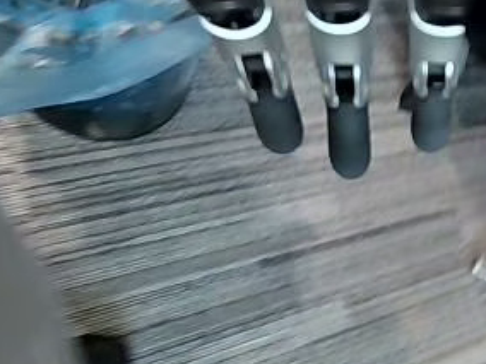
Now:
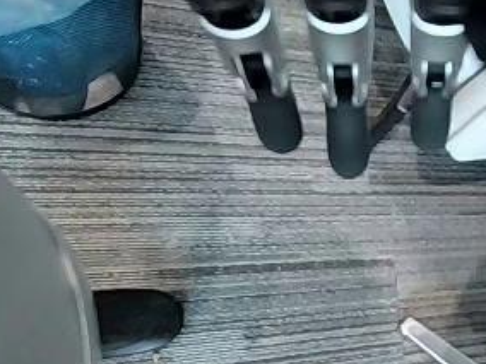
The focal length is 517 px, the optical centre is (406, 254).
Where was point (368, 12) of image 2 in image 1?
on the gripper
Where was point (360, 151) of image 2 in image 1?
on the gripper
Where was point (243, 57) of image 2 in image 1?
on the gripper
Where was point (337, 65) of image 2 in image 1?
on the gripper
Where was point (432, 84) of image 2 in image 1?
on the gripper
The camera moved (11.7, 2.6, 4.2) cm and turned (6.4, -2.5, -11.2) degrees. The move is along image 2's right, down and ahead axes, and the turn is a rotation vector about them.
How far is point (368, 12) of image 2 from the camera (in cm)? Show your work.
Match in image 1: it moves with the camera, so can't triangulate
Depth ~ 12.6 cm
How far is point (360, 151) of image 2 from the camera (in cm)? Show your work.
Match in image 1: it moves with the camera, so can't triangulate
Depth ~ 17.7 cm
